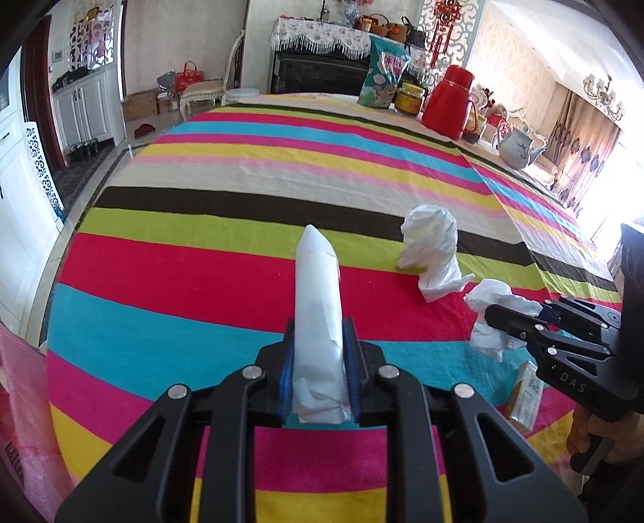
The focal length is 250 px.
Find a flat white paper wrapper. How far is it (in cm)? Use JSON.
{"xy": [318, 314], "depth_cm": 10.9}
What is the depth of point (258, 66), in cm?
179.1
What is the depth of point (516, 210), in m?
0.390
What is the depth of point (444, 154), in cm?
47.7
